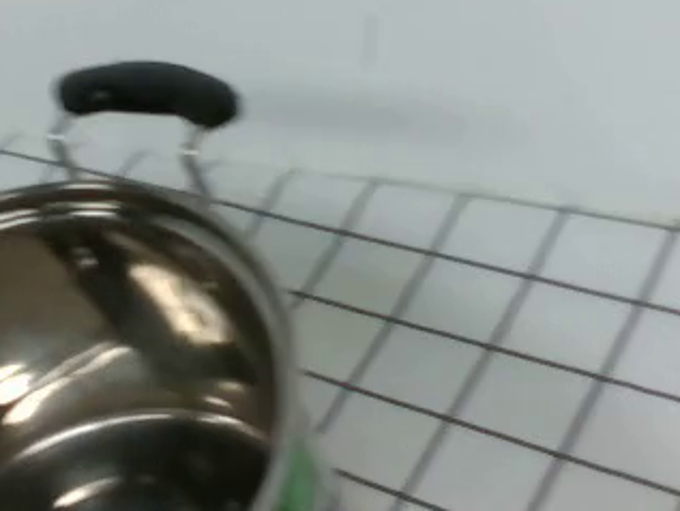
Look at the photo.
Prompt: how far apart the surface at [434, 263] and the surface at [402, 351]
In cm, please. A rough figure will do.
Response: Best guess: 5 cm.

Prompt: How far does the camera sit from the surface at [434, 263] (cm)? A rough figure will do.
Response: The depth is 61 cm.

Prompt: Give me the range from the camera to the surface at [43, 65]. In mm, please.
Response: Looks like 675 mm.

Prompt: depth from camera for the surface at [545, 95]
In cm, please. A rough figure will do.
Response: That's 55 cm.

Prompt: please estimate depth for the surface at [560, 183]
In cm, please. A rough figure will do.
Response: Looks like 60 cm.

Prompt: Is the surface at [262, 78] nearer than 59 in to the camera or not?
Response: yes

